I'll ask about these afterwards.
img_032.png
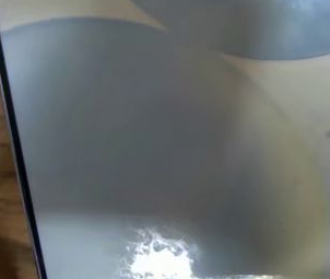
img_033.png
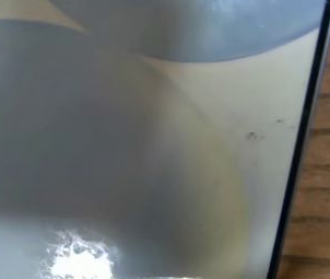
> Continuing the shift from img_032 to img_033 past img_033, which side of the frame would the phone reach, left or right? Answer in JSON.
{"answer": "left"}
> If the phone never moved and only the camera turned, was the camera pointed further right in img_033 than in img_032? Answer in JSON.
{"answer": "yes"}
